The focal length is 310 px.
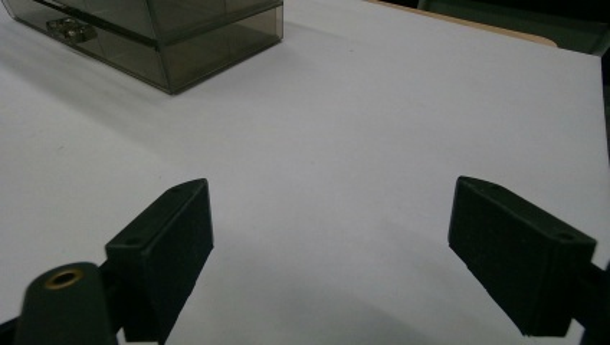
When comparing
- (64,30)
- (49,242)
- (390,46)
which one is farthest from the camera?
(390,46)

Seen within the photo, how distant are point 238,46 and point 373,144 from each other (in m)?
0.142

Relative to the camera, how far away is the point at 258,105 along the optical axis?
0.218m

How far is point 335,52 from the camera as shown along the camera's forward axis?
290 mm

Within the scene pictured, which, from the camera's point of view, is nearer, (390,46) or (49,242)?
(49,242)

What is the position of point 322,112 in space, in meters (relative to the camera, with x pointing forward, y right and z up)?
(0.217, 0.013, 0.041)

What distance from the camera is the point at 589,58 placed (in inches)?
12.27

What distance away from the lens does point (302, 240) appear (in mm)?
142

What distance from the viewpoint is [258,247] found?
0.138m

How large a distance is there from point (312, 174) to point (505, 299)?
11.2 cm

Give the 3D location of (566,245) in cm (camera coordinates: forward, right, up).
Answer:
(6.1, 5.1, -1.4)

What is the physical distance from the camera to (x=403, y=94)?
0.241 metres

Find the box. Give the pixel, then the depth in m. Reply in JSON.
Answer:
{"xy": [166, 43], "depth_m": 0.198}

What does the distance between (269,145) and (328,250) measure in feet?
0.253

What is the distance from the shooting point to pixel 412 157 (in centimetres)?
18.7

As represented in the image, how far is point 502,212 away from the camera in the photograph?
74 millimetres

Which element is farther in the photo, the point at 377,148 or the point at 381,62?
the point at 381,62

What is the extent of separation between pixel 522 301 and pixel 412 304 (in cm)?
6.0
